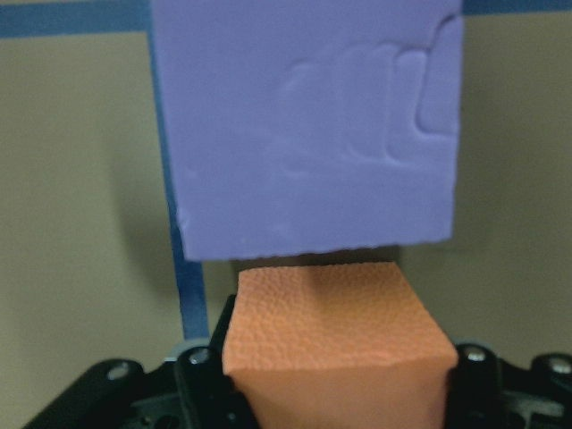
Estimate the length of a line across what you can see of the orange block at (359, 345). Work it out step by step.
Actual size ~ 5.9 cm
Endpoints: (223, 345), (452, 345)
Size in pixels = 452 - 223 = 229 px
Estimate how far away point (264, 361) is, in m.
0.105
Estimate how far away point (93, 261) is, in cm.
15.3
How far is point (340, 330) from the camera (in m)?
0.118
